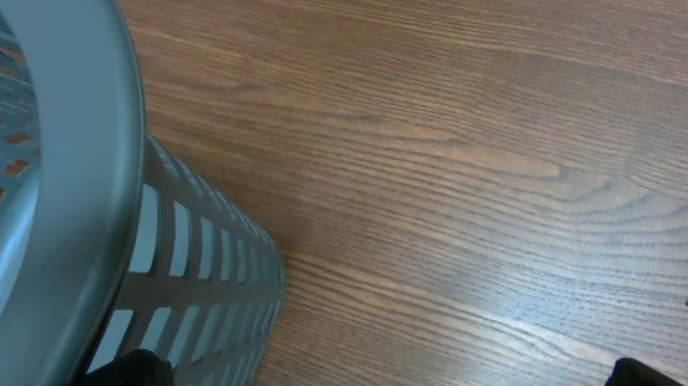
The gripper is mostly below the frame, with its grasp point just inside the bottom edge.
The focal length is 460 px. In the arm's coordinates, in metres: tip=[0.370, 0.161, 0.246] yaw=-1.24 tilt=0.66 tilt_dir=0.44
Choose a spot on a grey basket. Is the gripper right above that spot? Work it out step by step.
Grey basket: pixel (94, 244)
Going straight down, the gripper lands at: (412, 329)
Offset right in the picture ≈ -0.048 m
Offset up in the picture ≈ 0.025 m
Picture right, in the arm's axes = (cos(yaw), sin(yaw)) = (cos(-1.24), sin(-1.24)) = (0.325, -0.946)
Picture up, in the arm's axes = (-sin(yaw), cos(yaw)) = (0.946, 0.325)
Move = offset right × picture right + offset up × picture up = -0.048 × (0.325, -0.946) + 0.025 × (0.946, 0.325) = (0.008, 0.054) m
Goal = tip + move = (0.370, 0.161) + (0.008, 0.054) = (0.378, 0.215) m
Length of the move = √(0.008² + 0.054²) = 0.055 m
Lined up (within 0.02 m)? 0.055 ≥ 0.02, so no
